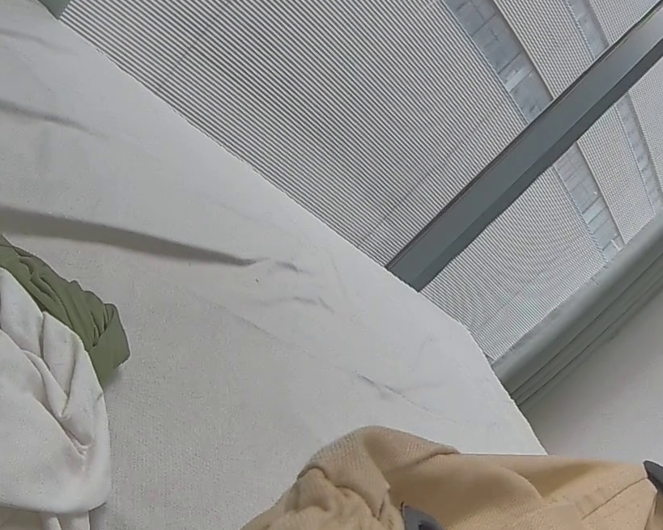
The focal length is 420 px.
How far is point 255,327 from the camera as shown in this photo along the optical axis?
1.707ft

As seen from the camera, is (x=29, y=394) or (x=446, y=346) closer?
(x=29, y=394)

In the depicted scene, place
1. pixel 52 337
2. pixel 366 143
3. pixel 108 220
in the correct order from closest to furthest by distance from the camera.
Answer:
1. pixel 52 337
2. pixel 108 220
3. pixel 366 143

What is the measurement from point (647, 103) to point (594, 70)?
1.034 feet

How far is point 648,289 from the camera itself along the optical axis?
5.612ft

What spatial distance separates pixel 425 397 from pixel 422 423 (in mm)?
99

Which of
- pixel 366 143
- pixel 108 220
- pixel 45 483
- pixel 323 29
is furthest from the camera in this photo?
pixel 366 143

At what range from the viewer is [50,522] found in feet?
0.538

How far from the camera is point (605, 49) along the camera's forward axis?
1315 millimetres

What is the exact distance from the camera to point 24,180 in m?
0.381

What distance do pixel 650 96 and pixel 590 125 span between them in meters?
0.405

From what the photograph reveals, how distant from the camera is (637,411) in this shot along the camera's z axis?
1.591m

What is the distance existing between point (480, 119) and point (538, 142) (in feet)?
0.747

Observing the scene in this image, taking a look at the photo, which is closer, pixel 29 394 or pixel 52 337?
pixel 29 394

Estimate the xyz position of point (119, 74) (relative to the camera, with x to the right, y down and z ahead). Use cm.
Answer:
(-46.7, -41.8, 83.7)

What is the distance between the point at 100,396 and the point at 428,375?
71.3cm

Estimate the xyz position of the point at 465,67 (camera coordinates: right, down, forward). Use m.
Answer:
(0.424, -0.651, 1.257)

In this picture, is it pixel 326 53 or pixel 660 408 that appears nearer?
pixel 326 53

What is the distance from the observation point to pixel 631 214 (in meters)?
1.644

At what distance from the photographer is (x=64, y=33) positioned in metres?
0.741

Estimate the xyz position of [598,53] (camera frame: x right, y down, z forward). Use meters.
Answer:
(0.995, -0.832, 1.321)

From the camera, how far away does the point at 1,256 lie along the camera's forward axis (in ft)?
0.907

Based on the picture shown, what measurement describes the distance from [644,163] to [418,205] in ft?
3.500
